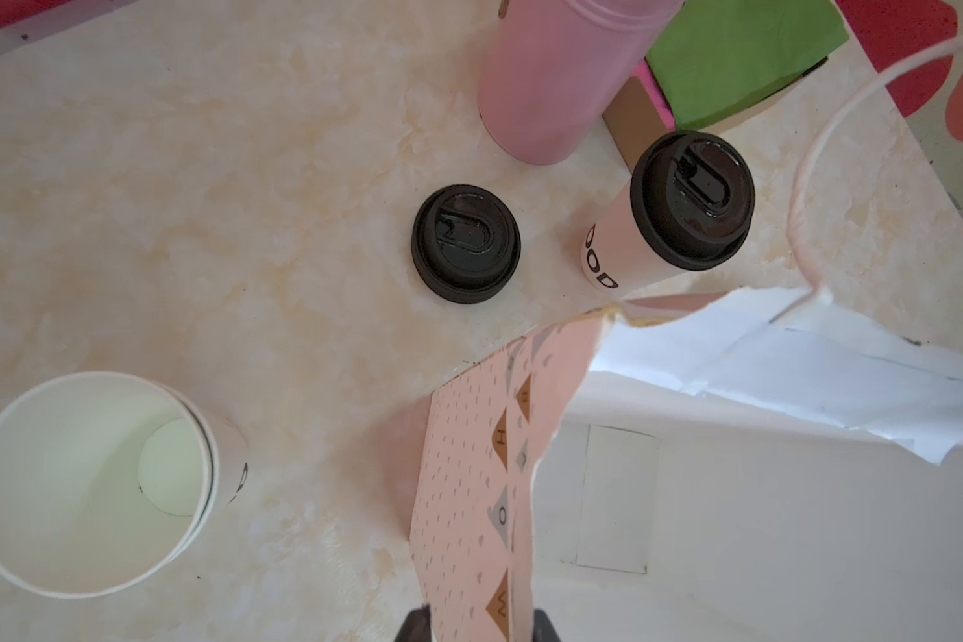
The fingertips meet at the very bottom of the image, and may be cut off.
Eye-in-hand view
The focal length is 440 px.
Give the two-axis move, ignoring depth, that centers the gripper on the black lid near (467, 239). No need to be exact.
8 mm to the left, then 27 mm up

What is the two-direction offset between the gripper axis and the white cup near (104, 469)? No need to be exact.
212 mm to the left, then 65 mm down

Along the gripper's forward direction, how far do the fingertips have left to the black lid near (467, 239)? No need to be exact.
290 mm

